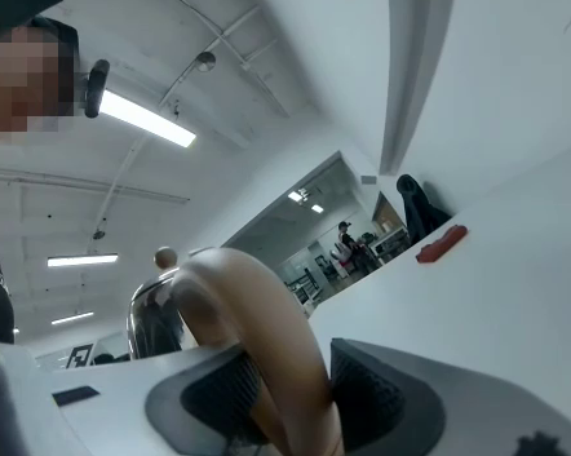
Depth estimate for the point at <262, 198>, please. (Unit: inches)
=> Estimated at 111.5 in.
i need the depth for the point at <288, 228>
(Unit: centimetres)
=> Roughly 489.4 cm from the viewpoint.
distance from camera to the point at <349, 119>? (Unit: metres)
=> Roughly 1.697 m.
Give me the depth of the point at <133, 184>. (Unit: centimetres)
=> Roughly 247.8 cm from the viewpoint.
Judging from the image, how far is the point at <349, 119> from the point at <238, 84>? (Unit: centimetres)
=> 136.7 cm or so.
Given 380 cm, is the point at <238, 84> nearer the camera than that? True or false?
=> True
